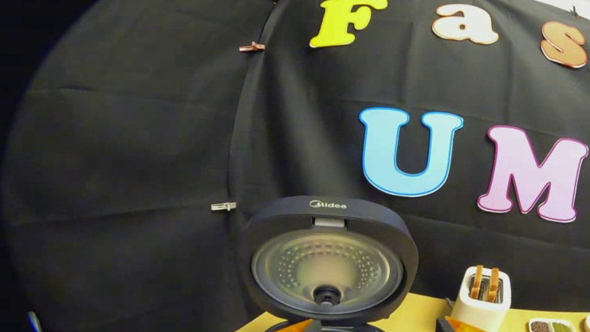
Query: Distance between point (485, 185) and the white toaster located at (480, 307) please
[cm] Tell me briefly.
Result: It's about 42.9 centimetres.
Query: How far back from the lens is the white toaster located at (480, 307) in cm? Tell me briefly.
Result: It's 32.5 centimetres away.
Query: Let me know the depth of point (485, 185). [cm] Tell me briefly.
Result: Maybe 59.2 centimetres.
